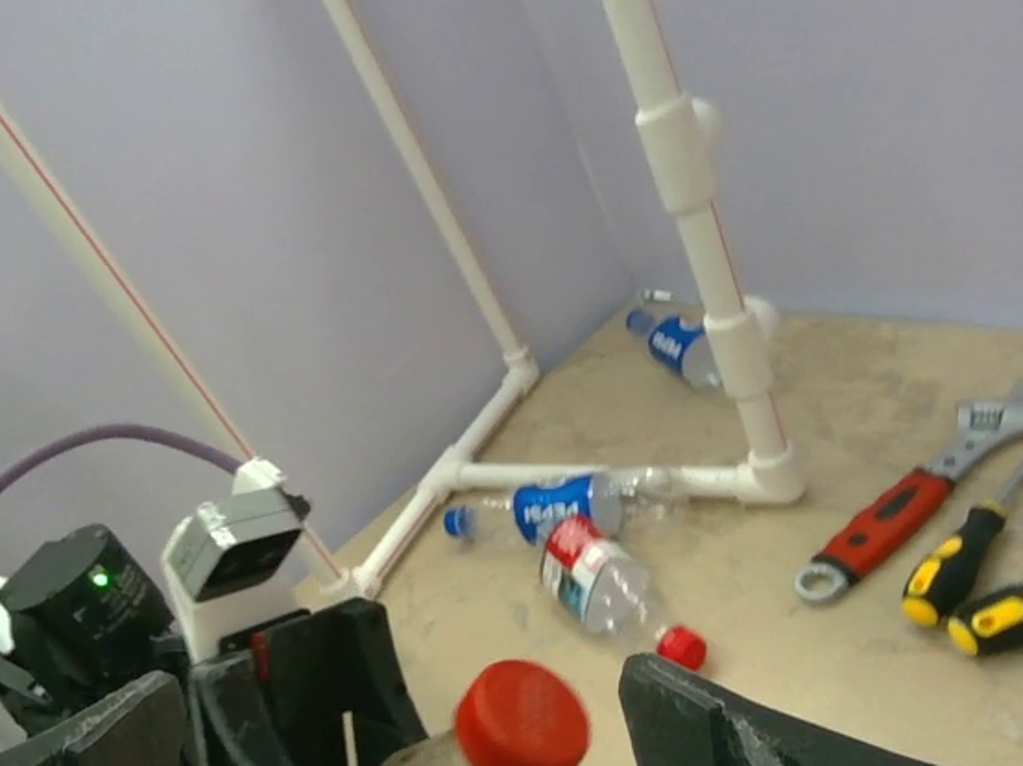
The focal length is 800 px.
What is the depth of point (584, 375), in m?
0.733
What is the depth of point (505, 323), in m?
0.859
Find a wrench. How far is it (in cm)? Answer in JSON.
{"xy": [992, 419], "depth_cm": 49.8}
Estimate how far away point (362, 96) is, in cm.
77.0
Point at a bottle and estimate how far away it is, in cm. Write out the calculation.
Location: (595, 576)
Edge pixels: (590, 634), (649, 575)
Size in pixels = sqrt((649 - 590)^2 + (634 - 575)^2) = 83 px
True size: about 5.7 cm
Depth = focal length * true size / size in pixels = 800 * 5.7 / 83 = 54.9 cm
